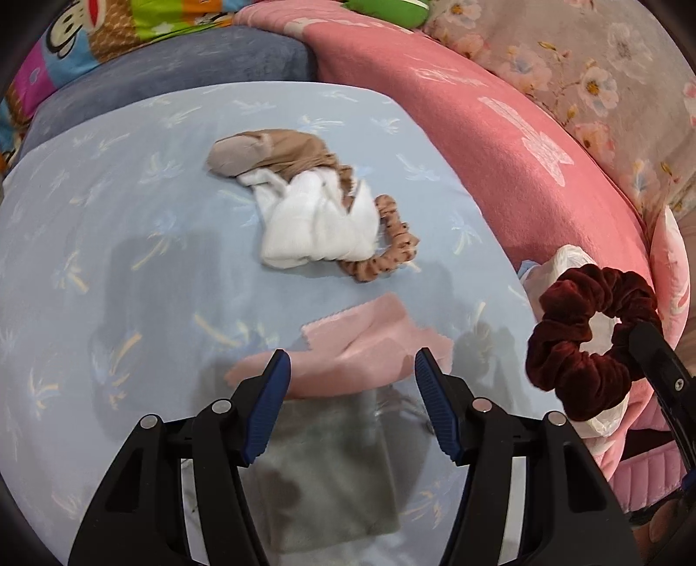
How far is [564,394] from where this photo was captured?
8.1 centimetres

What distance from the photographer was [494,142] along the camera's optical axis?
1.044 feet

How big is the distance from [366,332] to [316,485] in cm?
9.6

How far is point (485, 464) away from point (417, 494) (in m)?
0.12

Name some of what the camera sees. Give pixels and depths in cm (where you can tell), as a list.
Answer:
- spotted tan scrunchie (386,243)
- beige stocking (270,150): 15.9 cm
- folded grey cloth (330,469): 12.4 cm
- white sock (317,222): 15.7 cm
- sheet (108,243)
- folded pale pink cloth (360,348): 14.7 cm

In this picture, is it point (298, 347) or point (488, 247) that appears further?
point (488, 247)

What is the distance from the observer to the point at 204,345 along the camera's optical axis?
13.5 cm

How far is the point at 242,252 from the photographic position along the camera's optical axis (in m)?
0.17

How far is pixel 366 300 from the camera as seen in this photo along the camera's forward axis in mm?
176

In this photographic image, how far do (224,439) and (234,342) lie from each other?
87 millimetres

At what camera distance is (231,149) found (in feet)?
0.53

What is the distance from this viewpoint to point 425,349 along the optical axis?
112 mm

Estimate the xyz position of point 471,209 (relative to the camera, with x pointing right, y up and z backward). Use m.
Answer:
(0.124, 0.080, -0.256)

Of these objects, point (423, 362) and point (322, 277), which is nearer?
point (423, 362)

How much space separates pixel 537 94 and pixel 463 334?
1016 mm

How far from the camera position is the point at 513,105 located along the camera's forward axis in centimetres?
45.4

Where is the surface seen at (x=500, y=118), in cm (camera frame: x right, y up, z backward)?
(24.3, 27.6, -33.1)

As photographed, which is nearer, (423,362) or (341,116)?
(423,362)
